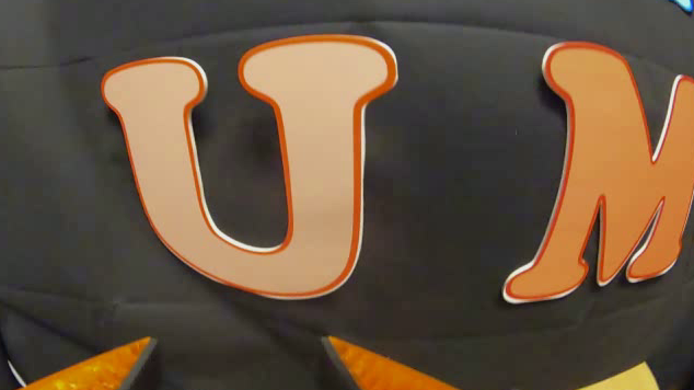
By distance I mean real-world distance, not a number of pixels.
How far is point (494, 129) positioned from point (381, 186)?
0.14 meters

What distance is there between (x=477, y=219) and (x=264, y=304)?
0.28 m

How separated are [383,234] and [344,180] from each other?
8.2cm

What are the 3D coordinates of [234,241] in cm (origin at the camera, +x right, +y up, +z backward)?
(-13.1, -6.4, -39.7)

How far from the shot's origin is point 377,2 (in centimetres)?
32.4

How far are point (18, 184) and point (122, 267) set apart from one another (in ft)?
0.75

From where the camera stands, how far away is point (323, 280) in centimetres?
39.8

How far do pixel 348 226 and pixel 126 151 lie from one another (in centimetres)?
29.9

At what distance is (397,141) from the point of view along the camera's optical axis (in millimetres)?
350

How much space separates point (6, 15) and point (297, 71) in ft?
1.74

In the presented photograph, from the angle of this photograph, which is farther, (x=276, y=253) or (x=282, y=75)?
(x=276, y=253)

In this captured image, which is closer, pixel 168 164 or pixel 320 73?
pixel 320 73

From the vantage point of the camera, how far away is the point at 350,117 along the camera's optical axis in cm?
33.2

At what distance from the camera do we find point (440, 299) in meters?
0.41

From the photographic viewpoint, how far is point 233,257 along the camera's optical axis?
0.40 metres

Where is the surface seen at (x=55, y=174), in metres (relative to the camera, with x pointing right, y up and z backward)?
(-0.404, 0.028, -0.367)

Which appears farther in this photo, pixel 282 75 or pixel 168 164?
pixel 168 164

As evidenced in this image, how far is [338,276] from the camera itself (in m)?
0.40

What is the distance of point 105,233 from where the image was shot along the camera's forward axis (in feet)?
1.30

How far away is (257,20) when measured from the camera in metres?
0.34

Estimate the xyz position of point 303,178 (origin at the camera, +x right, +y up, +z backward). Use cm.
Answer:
(-4.4, 2.0, -35.9)
